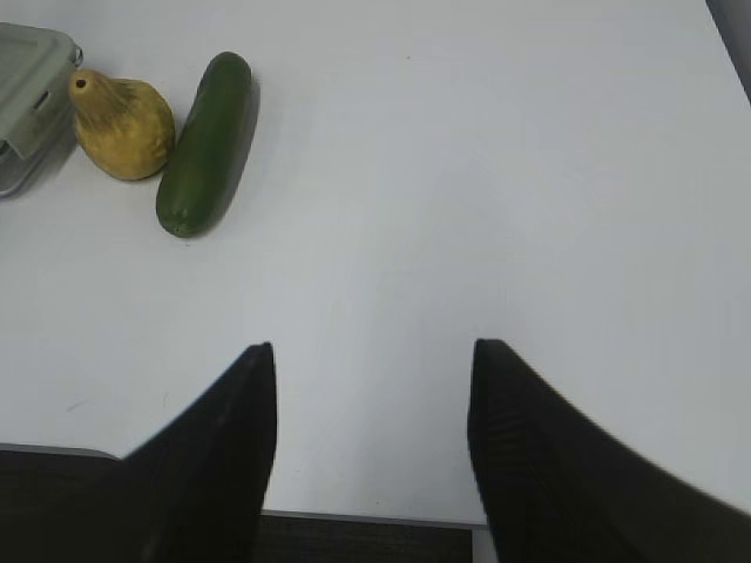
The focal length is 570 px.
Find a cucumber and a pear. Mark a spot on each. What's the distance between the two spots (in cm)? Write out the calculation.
Cucumber: at (200, 182), depth ≈ 39.2 cm
Pear: at (123, 117), depth ≈ 39.4 cm
Difference across the image ≈ 6.8 cm
Depth difference = 39.4 − 39.2 = 0.2 cm
Straight-line distance = √(difference across the image² + depth difference²) = √(6.8² + 0.2²) = 6.8 cm
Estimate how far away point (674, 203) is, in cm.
42.5
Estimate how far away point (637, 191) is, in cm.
43.1
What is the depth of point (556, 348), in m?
0.362
